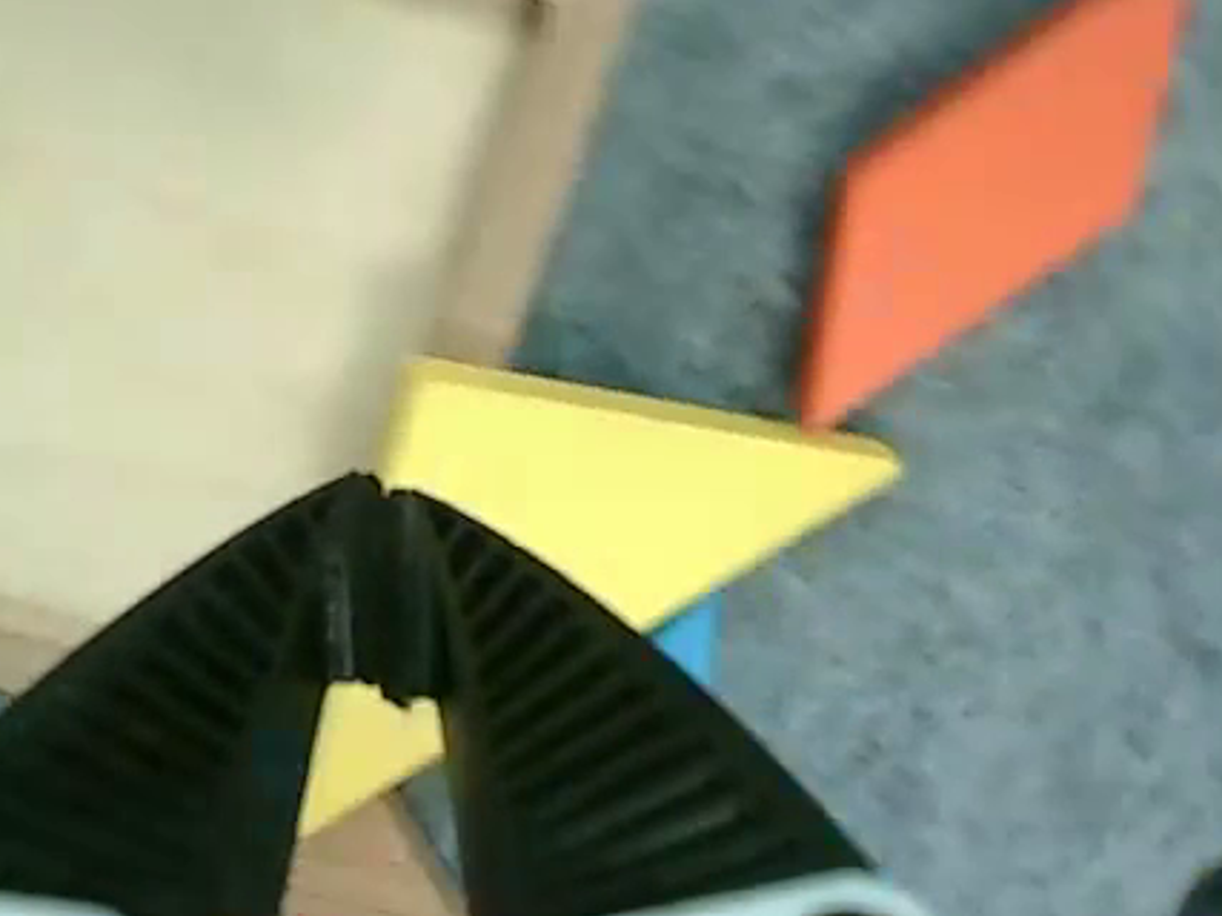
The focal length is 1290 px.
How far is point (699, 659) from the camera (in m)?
0.176
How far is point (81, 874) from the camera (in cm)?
7.8
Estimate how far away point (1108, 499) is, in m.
0.178
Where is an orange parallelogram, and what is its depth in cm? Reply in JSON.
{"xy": [997, 173], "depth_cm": 16.0}
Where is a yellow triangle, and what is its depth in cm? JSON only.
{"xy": [633, 488], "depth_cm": 16.6}
